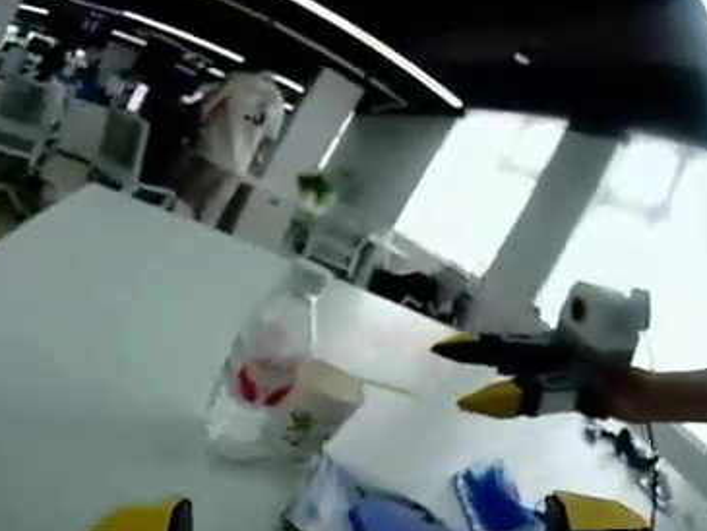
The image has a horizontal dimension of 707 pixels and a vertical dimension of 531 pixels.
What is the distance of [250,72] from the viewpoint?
246.4 centimetres

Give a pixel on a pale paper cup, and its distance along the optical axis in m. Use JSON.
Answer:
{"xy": [318, 409], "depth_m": 0.341}

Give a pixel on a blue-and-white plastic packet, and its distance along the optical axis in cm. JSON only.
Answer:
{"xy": [405, 528], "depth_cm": 30.6}

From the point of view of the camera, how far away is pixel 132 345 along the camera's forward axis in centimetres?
38.8

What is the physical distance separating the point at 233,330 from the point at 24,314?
0.293m

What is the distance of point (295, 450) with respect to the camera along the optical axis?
350 mm

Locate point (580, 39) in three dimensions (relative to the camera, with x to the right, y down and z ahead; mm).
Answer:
(1720, -1835, 2498)

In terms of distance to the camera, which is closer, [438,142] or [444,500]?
[444,500]

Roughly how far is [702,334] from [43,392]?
9.236 ft

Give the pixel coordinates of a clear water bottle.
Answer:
(258, 371)

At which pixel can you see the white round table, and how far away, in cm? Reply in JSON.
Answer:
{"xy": [28, 336], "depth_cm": 29.8}

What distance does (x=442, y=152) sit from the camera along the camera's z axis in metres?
4.732

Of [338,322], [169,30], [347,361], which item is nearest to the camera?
[347,361]

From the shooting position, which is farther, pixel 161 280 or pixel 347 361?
pixel 347 361

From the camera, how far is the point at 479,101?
4.501 metres

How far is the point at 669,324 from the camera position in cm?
200.2

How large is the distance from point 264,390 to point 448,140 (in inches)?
190.58

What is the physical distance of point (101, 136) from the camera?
204.4 cm

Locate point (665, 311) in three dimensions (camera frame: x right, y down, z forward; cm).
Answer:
(198.3, 20.8, 205.5)

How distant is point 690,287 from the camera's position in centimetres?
194.7

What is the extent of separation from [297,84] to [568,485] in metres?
5.853
